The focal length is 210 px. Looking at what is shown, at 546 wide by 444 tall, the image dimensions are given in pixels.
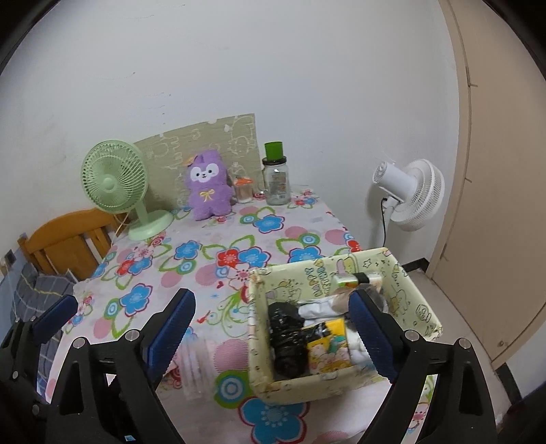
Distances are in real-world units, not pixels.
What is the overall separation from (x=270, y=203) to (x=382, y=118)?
0.578 m

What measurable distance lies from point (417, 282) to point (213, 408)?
1430 mm

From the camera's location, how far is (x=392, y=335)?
7.0cm

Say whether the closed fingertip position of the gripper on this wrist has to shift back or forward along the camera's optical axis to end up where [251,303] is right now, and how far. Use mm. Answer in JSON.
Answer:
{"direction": "forward", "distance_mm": 91}

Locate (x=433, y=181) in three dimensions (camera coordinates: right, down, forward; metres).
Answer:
(0.540, -0.176, 0.533)

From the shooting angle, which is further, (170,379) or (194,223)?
(194,223)

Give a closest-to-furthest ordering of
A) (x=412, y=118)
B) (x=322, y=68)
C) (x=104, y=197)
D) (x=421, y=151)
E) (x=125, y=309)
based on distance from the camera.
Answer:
(x=125, y=309) < (x=104, y=197) < (x=322, y=68) < (x=412, y=118) < (x=421, y=151)

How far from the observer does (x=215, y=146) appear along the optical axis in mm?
647

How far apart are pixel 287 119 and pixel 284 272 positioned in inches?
22.62

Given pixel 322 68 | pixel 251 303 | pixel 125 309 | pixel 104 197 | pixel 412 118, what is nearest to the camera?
pixel 251 303

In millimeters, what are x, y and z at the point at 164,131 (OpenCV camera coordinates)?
(-361, -347, 582)

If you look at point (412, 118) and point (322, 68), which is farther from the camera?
point (412, 118)

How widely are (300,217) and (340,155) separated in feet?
1.162

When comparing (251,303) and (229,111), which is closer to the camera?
(251,303)

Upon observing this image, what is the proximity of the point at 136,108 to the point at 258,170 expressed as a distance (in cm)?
50.7

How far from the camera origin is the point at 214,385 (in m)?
0.221

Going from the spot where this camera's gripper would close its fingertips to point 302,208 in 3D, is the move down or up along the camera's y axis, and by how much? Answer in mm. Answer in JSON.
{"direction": "up", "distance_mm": 112}

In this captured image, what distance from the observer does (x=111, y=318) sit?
12.51 inches

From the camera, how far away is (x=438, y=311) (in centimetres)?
91.6

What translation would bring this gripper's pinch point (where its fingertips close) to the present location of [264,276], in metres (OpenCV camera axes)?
(-0.009, 0.018, 0.136)

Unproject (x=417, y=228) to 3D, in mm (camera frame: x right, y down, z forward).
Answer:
(532, -21, 633)

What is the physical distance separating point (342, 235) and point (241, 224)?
0.872ft

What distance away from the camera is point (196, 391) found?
21.1cm

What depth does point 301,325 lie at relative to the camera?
0.254 meters

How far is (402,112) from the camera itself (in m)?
0.649

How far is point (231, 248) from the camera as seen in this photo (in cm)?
48.2

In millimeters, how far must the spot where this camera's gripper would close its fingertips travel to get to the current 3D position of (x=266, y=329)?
131
